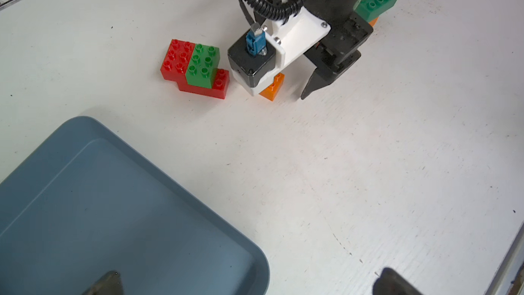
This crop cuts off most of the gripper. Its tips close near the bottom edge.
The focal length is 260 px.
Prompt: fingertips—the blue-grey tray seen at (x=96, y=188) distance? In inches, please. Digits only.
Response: 10.6

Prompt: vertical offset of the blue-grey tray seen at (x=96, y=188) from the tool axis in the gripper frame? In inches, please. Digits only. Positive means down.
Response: 3.8

